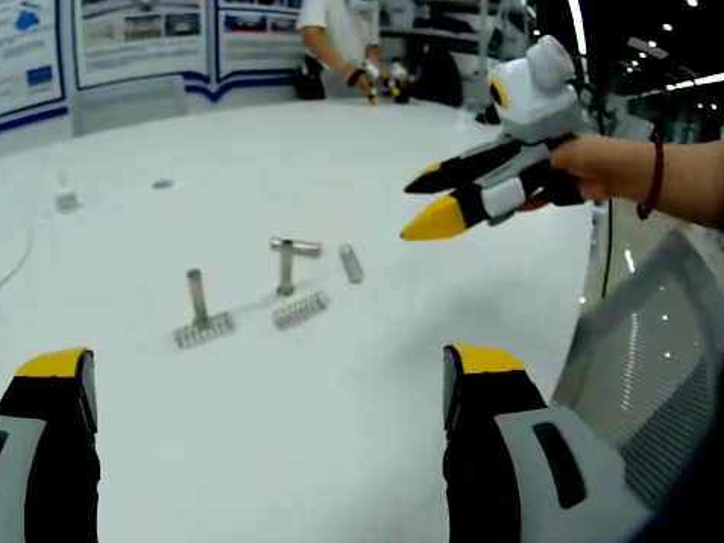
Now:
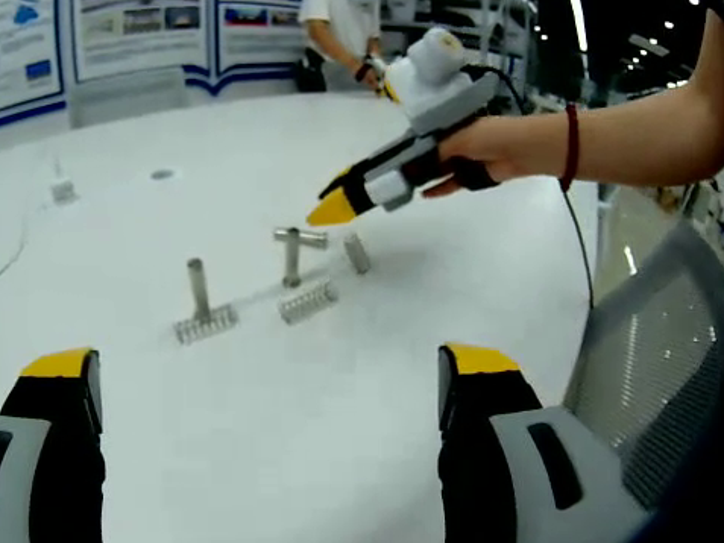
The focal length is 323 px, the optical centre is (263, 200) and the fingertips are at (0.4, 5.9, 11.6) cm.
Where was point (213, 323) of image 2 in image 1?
[211, 329]
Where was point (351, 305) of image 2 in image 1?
[343, 312]
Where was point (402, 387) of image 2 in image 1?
[397, 392]
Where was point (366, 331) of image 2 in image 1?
[359, 337]
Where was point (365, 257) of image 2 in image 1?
[357, 266]
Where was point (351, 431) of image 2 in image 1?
[343, 432]
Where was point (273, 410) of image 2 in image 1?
[268, 411]
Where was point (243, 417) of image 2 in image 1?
[239, 418]
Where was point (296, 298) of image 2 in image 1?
[289, 305]
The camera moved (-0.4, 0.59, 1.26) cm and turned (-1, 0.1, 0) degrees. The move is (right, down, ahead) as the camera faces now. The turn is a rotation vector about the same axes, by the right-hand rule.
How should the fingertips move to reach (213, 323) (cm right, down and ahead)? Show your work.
Match in image 1: (211, 329)
Lens distortion: small
Without the rotation = (211, 329) rotated by (1, -0.1, 0) degrees = (211, 323)
Disparity in x = 211 - 213 = -2 px, too small to triangulate
Depth by eye ≈ 24.7 cm
Right of the camera ≈ -4.1 cm
Down from the camera ≈ 10.0 cm
From the fingertips = (right, down, depth) - fingertips = (-4.1, 10.0, 24.7) - (0.4, 5.9, 11.6) = (-4.5, 4.1, 13.1) cm
Between the fingers? no
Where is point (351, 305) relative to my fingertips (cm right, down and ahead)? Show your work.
Match in image 1: (343, 312)
Lens distortion: small
Without the rotation = (343, 312) rotated by (1, -0.1, 0) degrees = (342, 306)
Disparity in x = 342 - 351 = -9 px, too small to triangulate
Depth by eye ≈ 26.4 cm
Right of the camera ≈ 7.6 cm
Down from the camera ≈ 9.2 cm
From the fingertips = (right, down, depth) - fingertips = (7.6, 9.2, 26.4) - (0.4, 5.9, 11.6) = (7.2, 3.3, 14.8) cm
Between the fingers? no
